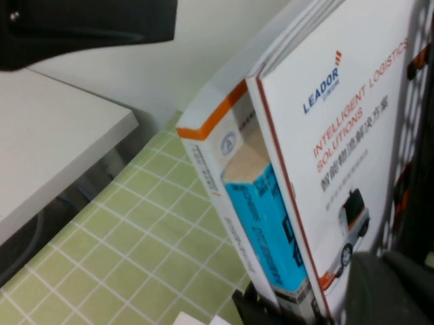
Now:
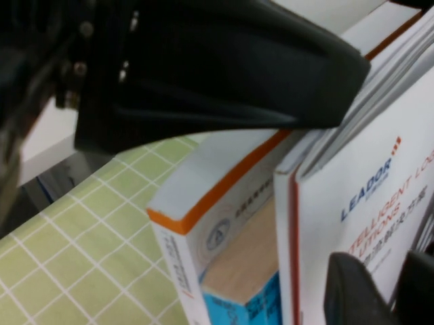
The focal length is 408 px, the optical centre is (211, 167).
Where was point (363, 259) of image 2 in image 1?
[339, 152]
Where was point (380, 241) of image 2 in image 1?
[352, 139]
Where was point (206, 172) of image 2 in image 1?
[212, 100]
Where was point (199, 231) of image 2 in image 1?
[214, 139]
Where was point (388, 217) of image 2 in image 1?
[354, 119]
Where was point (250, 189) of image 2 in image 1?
[246, 110]
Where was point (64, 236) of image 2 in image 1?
[115, 215]
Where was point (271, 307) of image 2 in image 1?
[274, 189]
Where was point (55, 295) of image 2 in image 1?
[117, 261]
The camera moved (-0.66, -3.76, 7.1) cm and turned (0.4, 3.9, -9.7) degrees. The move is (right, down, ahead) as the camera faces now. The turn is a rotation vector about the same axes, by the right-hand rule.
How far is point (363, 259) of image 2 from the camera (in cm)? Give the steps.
Match in image 1: (339, 152)
Lens distortion: small
Without the rotation = (339, 152) rotated by (-0.4, -3.9, 9.7) degrees = (310, 174)
Parallax in y = 174 - 259 = -85 px
Pixels from centre = 174 - 167 = 7 px
Depth = (focal length · move down - pixels from centre · move ahead) / parallax = (408 · (-3.76) - 7 · 7.1) / (-85) = (-1534.08 - 49.7) / (-85) = -1583.78 / (-85) = 18.6 cm
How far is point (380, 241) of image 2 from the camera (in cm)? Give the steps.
Match in image 1: (352, 139)
Lens distortion: small
Without the rotation = (352, 139) rotated by (-0.4, -3.9, 9.7) degrees = (324, 164)
Parallax in y = 164 - 241 = -77 px
Pixels from centre = 164 - 167 = -3 px
Depth = (focal length · move down - pixels from centre · move ahead) / parallax = (408 · (-3.76) - (-3) · 7.1) / (-77) = (-1534.08 - (-21.3)) / (-77) = -1512.78 / (-77) = 19.6 cm
